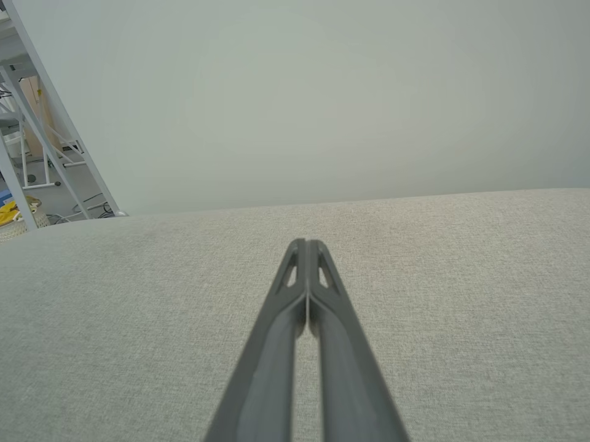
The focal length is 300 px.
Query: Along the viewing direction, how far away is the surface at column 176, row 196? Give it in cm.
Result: About 78.7 centimetres
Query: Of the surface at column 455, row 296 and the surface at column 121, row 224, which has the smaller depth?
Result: The surface at column 455, row 296
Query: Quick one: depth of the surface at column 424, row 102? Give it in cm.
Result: About 53.7 centimetres
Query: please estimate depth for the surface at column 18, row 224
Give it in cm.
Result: About 129.2 centimetres
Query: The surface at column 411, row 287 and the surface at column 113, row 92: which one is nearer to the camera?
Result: The surface at column 411, row 287
